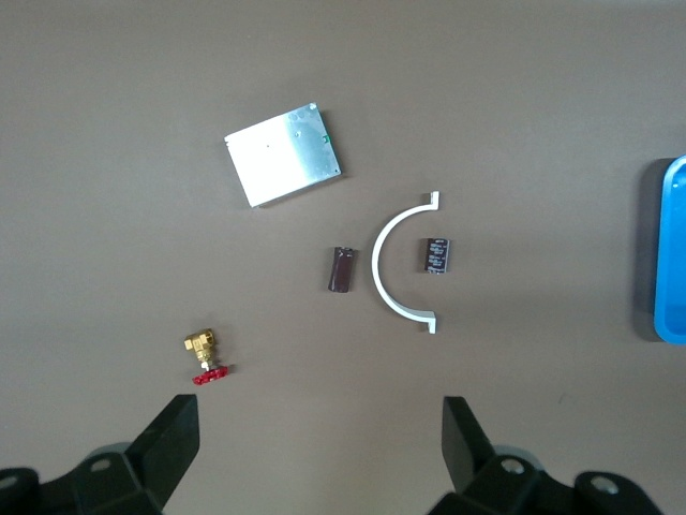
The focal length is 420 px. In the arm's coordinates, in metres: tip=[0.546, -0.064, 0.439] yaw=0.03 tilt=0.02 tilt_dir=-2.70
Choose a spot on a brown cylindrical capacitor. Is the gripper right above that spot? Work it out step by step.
Brown cylindrical capacitor: pixel (344, 256)
Spot straight below the gripper: (345, 277)
Gap right in the picture ≈ 0.000 m
Gap up in the picture ≈ 0.029 m
Picture right, in the arm's axes = (cos(yaw), sin(yaw)) = (cos(0.03), sin(0.03)) = (1.000, 0.030)
Picture up, in the arm's axes = (-sin(yaw), cos(yaw)) = (-0.030, 1.000)
Move = gap right × picture right + gap up × picture up = 0.000 × (1.000, 0.030) + 0.029 × (-0.030, 1.000) = (-0.001, 0.029) m
Target = tip + move = (0.546, -0.064) + (-0.001, 0.029) = (0.545, -0.035) m
Length of the move = √((-0.001)² + 0.029²) = 0.029 m
Lined up (within 0.02 m)? 0.029 ≥ 0.02, so no
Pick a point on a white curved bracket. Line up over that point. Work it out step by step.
White curved bracket: pixel (427, 317)
Spot straight below the gripper: (345, 277)
Gap right in the picture ≈ 0.115 m
Gap up in the picture ≈ -0.058 m
Picture right, in the arm's axes = (cos(yaw), sin(yaw)) = (cos(0.03), sin(0.03)) = (1.000, 0.030)
Picture up, in the arm's axes = (-sin(yaw), cos(yaw)) = (-0.030, 1.000)
Move = gap right × picture right + gap up × picture up = 0.115 × (1.000, 0.030) + (-0.058) × (-0.030, 1.000) = (0.117, -0.055) m
Target = tip + move = (0.546, -0.064) + (0.117, -0.055) = (0.663, -0.119) m
Length of the move = √(0.117² + (-0.055)²) = 0.129 m
Lined up already (within 0.02 m)? 0.129 ≥ 0.02, so no
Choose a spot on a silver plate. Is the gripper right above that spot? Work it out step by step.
Silver plate: pixel (282, 155)
Spot straight below the gripper: (345, 277)
Gap right in the picture ≈ -0.080 m
Gap up in the picture ≈ 0.167 m
Picture right, in the arm's axes = (cos(yaw), sin(yaw)) = (cos(0.03), sin(0.03)) = (1.000, 0.030)
Picture up, in the arm's axes = (-sin(yaw), cos(yaw)) = (-0.030, 1.000)
Move = gap right × picture right + gap up × picture up = -0.080 × (1.000, 0.030) + 0.167 × (-0.030, 1.000) = (-0.085, 0.165) m
Target = tip + move = (0.546, -0.064) + (-0.085, 0.165) = (0.461, 0.101) m
Length of the move = √((-0.085)² + 0.165²) = 0.186 m
Lined up (within 0.02 m)? 0.186 ≥ 0.02, so no
